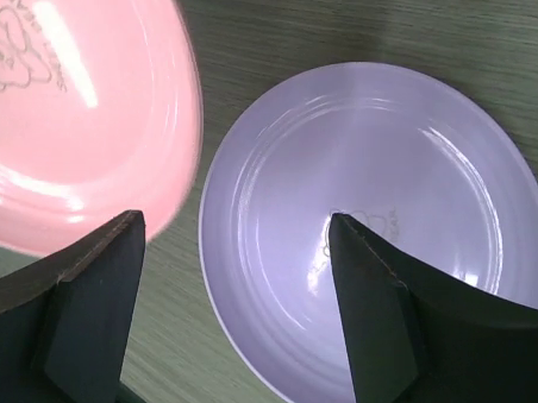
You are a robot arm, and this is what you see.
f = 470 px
Operator: distance left right from fingers to the pink plate located at (x=16, y=60), in cm?
Robot: 9.7 cm to the left
Operator: In the left-right direction, how far is the lilac plate located at (x=396, y=167) from the fingers, in cm?
Robot: 8.6 cm to the right
Operator: I need the approach-axis distance from the fingertips to the pink plate located at (x=16, y=60). Report lengths in cm.
Robot: 8.2 cm
